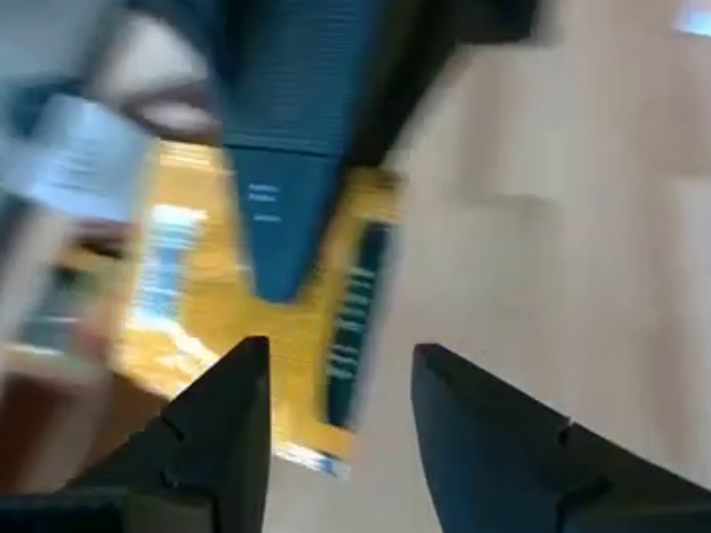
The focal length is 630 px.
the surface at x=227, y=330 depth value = 0.139 m
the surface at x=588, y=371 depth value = 0.227 m
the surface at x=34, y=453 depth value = 0.295 m
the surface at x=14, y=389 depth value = 0.285 m
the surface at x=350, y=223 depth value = 0.130 m
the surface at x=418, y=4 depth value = 0.110 m
